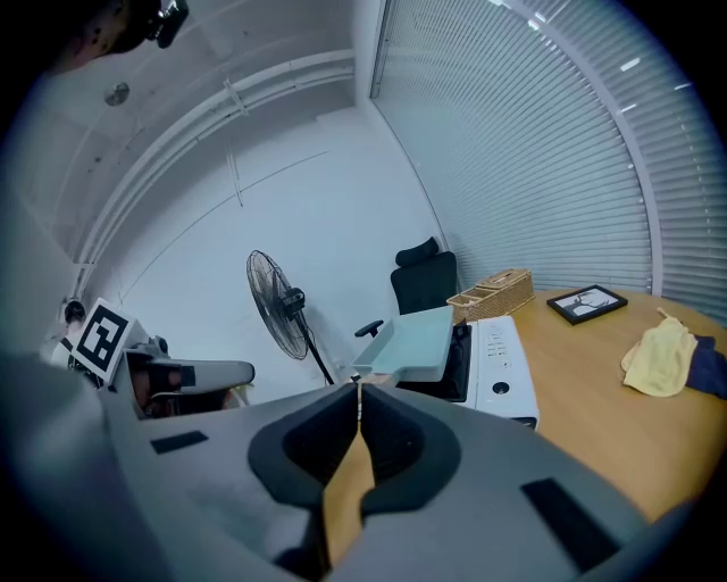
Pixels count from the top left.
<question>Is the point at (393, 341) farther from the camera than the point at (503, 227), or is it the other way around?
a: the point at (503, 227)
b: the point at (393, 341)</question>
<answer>a</answer>
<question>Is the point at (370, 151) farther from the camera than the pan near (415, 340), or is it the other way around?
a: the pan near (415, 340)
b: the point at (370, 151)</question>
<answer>b</answer>
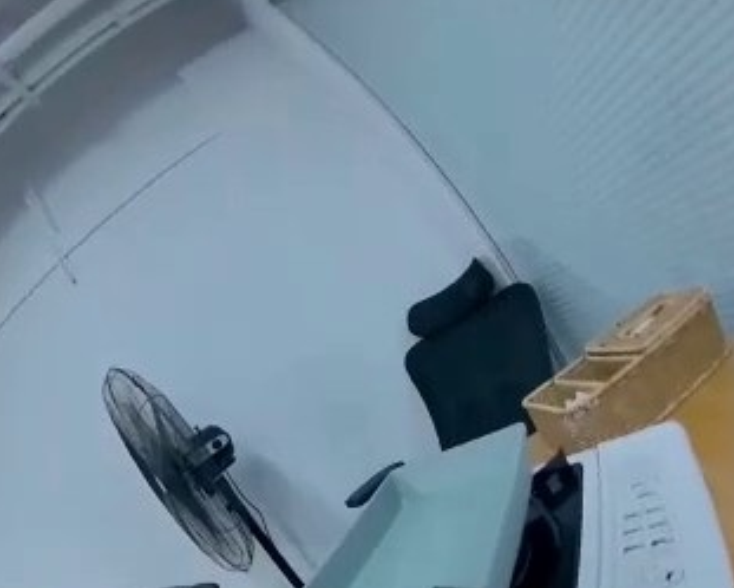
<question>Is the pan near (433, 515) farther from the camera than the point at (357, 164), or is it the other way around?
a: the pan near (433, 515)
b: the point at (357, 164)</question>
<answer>b</answer>
